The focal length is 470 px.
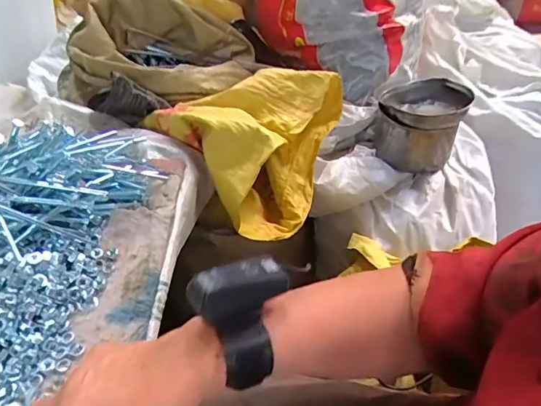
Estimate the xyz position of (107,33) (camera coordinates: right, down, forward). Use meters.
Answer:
(-0.276, -0.287, 0.790)

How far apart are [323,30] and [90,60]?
0.427m

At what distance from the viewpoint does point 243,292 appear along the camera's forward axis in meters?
0.320

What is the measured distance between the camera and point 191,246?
0.790 m

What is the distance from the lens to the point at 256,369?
0.336 meters

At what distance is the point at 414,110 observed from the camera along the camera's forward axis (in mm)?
826

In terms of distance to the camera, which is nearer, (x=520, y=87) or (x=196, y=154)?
(x=196, y=154)

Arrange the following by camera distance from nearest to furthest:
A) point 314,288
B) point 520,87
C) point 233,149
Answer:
point 314,288 → point 233,149 → point 520,87

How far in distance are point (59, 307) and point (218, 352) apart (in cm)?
21.0

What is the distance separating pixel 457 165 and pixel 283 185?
1.152 ft

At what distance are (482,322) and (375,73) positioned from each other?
2.210ft

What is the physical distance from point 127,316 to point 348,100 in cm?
65.8

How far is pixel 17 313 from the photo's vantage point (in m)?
0.425

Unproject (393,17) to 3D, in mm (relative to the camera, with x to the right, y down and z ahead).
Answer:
(230, -346, 903)

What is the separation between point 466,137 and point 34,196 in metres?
0.757

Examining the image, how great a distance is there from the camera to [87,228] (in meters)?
0.530

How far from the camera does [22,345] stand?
41.6cm

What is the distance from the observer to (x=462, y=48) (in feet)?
3.656

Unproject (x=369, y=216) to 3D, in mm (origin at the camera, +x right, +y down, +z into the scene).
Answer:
(165, 23, 808)

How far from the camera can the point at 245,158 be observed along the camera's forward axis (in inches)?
23.95

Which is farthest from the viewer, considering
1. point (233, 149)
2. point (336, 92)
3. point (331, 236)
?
point (331, 236)

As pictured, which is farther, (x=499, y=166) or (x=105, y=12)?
(x=499, y=166)
